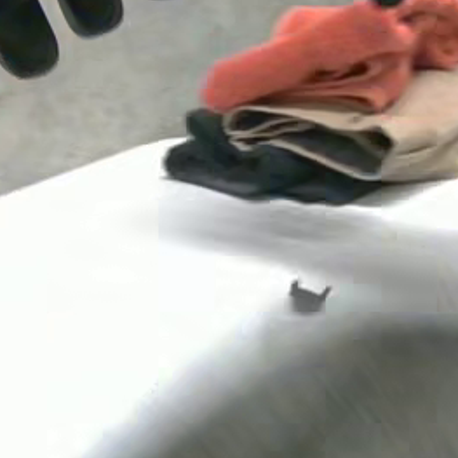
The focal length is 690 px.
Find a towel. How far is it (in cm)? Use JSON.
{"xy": [352, 54], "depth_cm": 55.2}
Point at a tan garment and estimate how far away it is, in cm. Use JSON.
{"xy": [450, 115], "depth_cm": 56.2}
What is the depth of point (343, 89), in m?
0.558
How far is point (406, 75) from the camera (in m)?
0.576
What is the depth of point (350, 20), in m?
0.550
